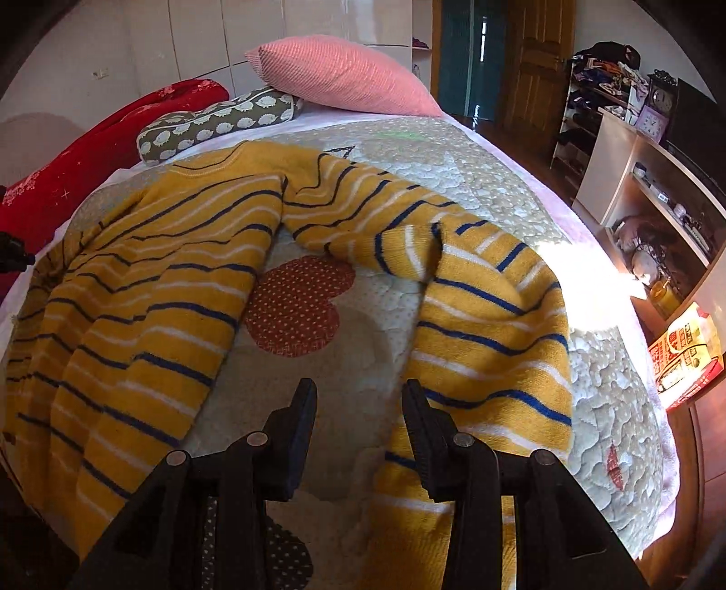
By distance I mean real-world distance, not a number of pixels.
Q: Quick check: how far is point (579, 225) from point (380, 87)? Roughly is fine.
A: about 0.45 metres
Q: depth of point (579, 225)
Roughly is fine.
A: about 0.26 metres
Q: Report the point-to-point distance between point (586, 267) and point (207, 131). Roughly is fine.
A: about 0.73 metres
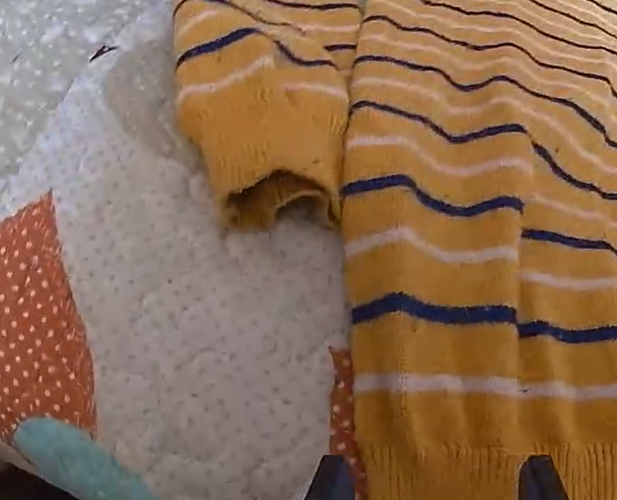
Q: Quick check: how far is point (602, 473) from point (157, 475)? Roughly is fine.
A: about 0.14 metres
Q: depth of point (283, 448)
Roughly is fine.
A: about 0.15 metres
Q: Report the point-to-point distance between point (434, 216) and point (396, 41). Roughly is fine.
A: about 0.11 metres
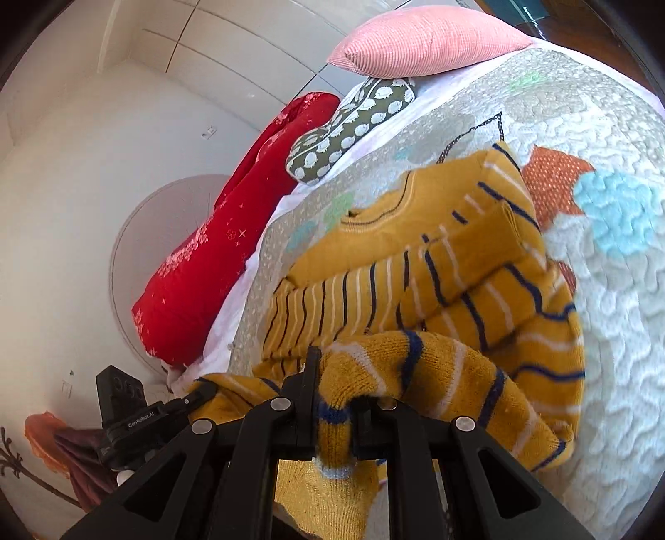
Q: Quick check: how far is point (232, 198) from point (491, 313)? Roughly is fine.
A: about 0.82 metres
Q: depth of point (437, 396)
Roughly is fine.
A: about 0.09 metres
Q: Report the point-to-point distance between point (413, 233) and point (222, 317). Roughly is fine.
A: about 0.69 metres
